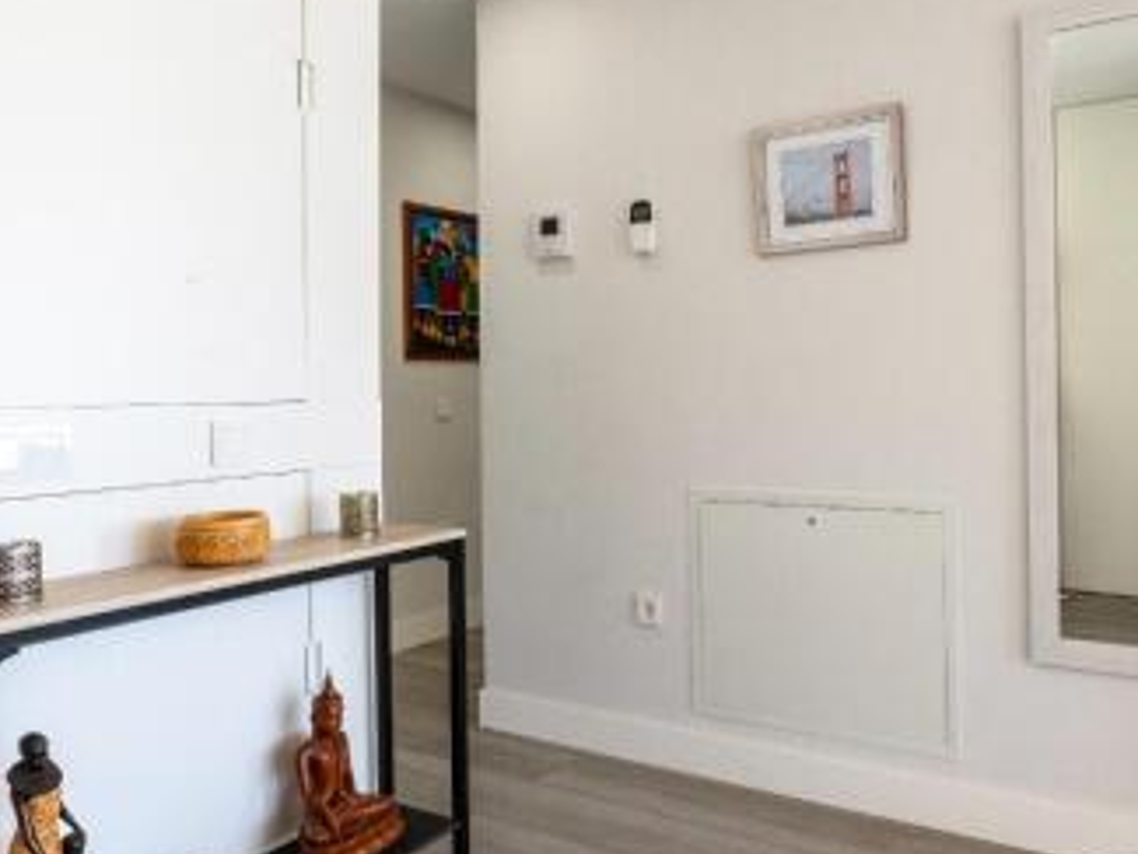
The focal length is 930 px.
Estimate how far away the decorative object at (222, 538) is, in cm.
165.3
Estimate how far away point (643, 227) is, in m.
2.66
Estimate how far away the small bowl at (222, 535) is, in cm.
165.3
